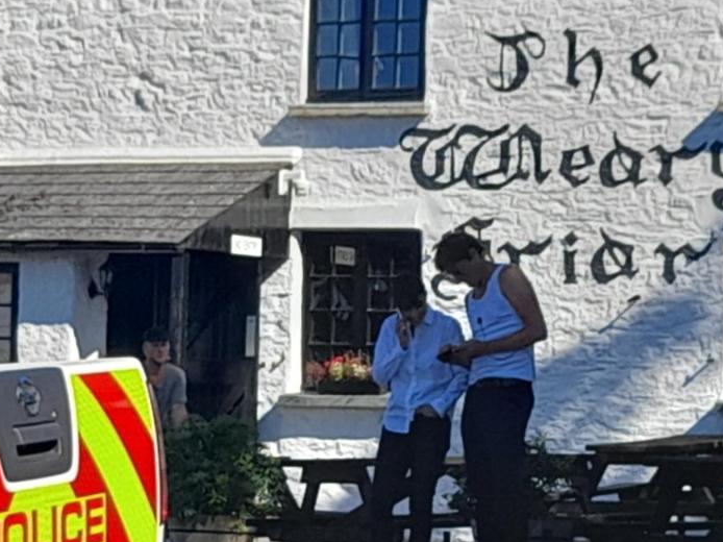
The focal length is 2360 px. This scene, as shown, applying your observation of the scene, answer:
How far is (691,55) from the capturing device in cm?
1851

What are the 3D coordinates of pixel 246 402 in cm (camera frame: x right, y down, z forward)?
(-98, 112, 2009)

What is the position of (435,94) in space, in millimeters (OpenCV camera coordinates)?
(612, -1452, 19399)

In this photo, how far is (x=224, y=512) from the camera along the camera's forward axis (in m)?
14.5

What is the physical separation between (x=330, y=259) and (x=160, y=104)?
2.04 m

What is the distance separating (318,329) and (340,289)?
0.39 m

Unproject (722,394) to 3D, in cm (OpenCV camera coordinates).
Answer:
(281, 96, 1835)

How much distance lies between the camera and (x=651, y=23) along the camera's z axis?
734 inches

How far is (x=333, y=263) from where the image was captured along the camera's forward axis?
20.0m

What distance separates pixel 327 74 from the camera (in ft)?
65.5

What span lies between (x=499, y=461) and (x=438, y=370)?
76 centimetres

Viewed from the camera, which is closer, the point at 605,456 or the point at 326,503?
the point at 605,456

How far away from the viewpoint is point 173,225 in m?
19.0

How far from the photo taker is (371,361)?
1966cm

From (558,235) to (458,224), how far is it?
85 cm

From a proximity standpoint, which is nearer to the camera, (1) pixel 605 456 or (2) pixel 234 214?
(1) pixel 605 456

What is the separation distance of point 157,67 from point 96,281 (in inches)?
77.5

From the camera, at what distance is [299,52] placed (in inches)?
782

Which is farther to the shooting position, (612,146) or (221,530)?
(612,146)

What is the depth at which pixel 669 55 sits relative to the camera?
18575 millimetres

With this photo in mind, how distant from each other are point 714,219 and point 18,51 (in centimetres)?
655
